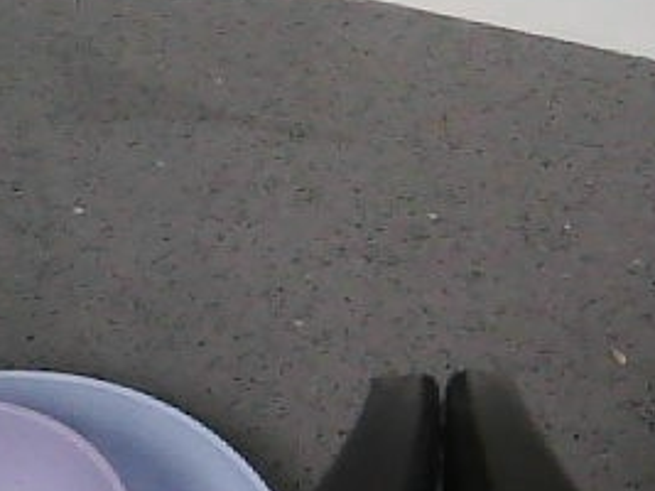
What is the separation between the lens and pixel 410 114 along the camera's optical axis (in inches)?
22.55

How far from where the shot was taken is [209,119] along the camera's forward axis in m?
0.571

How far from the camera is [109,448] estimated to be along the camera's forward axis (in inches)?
16.73

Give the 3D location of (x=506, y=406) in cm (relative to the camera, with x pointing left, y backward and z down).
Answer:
(-1.6, -10.8, 1.4)

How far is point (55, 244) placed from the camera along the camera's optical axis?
1.705 feet

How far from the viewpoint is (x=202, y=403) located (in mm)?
467

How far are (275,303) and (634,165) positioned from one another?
0.583 feet

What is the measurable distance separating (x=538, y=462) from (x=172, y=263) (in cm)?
42.1

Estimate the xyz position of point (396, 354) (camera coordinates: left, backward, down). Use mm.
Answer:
(-27, -480, 43)

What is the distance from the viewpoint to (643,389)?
46.8cm

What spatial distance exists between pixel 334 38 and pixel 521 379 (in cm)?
21.9

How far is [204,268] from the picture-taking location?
51.1 centimetres

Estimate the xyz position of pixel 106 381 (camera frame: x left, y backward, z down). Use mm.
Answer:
(81, -474, 50)

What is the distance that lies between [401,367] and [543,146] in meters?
0.142

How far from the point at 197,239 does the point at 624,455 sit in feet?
0.639

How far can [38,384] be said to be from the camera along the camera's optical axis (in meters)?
0.438

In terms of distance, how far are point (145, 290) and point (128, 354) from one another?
0.102 feet

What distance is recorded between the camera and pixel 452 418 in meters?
0.108
